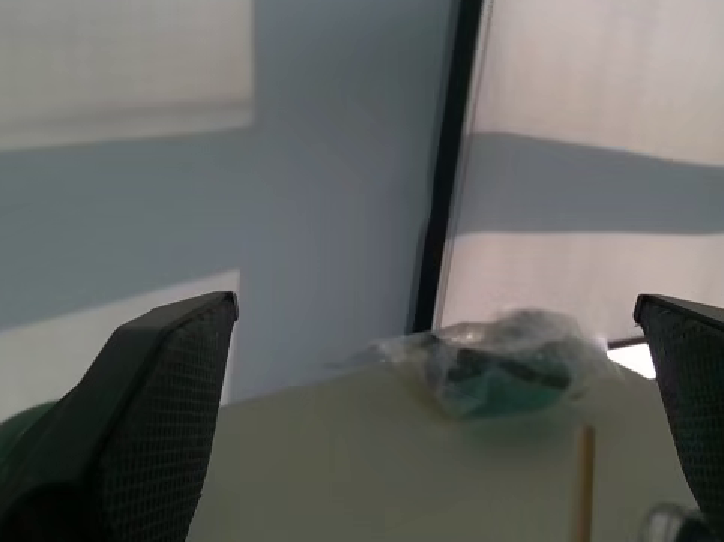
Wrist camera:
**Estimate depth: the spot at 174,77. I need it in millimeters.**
690 mm.

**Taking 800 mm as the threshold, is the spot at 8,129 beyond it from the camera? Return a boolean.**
False

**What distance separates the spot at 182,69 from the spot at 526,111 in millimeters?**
571 mm.

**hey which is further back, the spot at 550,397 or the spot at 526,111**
The spot at 526,111.

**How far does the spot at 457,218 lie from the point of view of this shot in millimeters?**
1013 mm.

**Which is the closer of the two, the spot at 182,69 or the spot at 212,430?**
The spot at 212,430.

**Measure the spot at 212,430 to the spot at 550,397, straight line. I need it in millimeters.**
602 mm.

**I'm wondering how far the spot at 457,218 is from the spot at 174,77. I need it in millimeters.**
515 mm.

